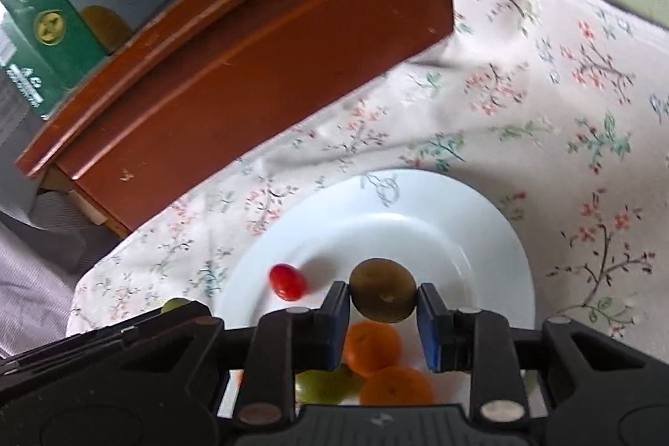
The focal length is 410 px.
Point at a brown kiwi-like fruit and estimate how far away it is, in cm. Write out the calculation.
Position in the image: (381, 286)
Edge pixels: (380, 322), (385, 259)
Size in pixels = √((385 - 380)² + (322 - 259)²) = 63 px
Real size ≈ 2.2 cm
Distance = focal length · real size / size in pixels = 410 · 2.2 / 63 = 14.3 cm
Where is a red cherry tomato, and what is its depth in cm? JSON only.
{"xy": [289, 283], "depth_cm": 24.1}
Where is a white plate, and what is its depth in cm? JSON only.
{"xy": [424, 221], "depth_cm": 24.1}
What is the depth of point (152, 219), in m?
0.390
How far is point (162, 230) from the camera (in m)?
0.380
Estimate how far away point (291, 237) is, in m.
0.279
